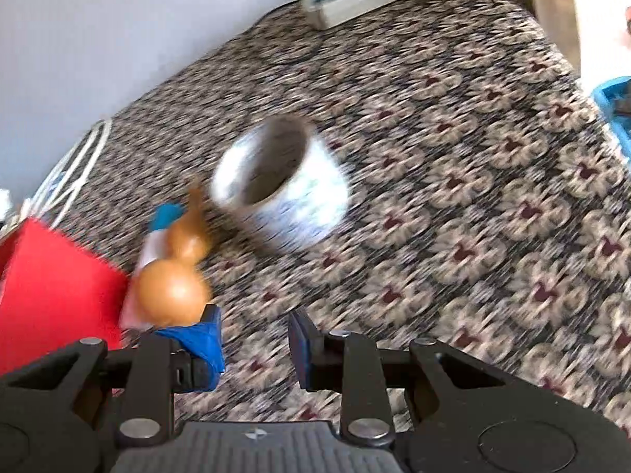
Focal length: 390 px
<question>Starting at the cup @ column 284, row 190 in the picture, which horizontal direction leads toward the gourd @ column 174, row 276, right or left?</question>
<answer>left</answer>
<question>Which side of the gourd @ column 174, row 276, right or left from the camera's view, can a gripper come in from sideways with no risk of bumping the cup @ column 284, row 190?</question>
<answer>left</answer>
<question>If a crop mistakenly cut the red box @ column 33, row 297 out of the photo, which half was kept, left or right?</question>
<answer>right</answer>
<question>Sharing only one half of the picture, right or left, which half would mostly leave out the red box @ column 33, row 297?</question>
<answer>right</answer>
